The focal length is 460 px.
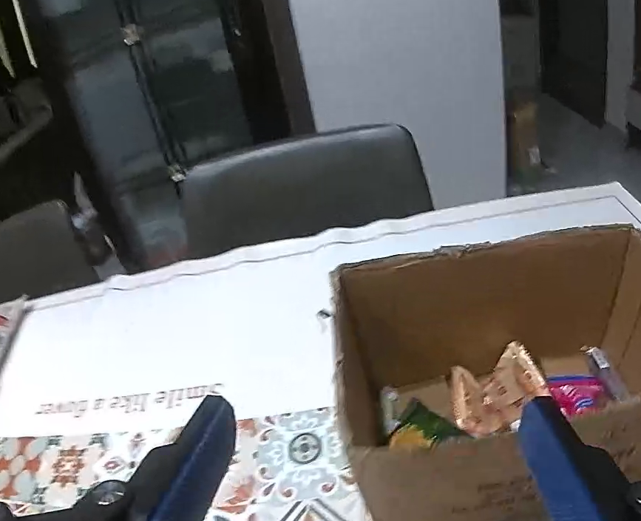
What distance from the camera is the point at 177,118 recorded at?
4.607 feet

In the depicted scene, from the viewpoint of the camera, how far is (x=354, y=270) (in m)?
0.31

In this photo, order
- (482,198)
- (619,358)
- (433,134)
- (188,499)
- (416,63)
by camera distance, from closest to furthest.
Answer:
(188,499), (619,358), (416,63), (433,134), (482,198)

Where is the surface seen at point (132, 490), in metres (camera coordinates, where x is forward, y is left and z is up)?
(0.077, 0.039, -0.044)

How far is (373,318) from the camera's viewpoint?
33.6 centimetres

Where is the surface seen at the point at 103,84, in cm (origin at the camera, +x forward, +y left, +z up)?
(130.2, 72.9, 57.9)

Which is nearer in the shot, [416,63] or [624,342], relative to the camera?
[624,342]

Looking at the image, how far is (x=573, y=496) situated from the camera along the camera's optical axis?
7.2 centimetres

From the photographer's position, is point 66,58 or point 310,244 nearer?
point 310,244

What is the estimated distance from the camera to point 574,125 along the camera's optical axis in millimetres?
2481

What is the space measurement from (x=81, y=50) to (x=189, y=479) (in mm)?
1552

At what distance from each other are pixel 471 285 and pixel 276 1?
109.9cm

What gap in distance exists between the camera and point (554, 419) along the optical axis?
3.64 inches

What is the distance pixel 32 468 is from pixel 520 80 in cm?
368.7

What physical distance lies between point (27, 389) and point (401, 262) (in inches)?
21.15

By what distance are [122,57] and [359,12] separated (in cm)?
75.1

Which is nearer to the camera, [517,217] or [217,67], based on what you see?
[517,217]

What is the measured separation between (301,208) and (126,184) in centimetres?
111.8

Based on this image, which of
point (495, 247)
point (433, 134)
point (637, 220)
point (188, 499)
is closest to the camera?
point (188, 499)

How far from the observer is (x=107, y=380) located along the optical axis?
0.50 m

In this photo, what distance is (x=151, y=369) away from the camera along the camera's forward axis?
498 millimetres

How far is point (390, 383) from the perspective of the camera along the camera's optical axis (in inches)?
15.06

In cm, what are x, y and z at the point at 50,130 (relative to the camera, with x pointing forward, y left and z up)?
(217.6, 154.4, 74.1)
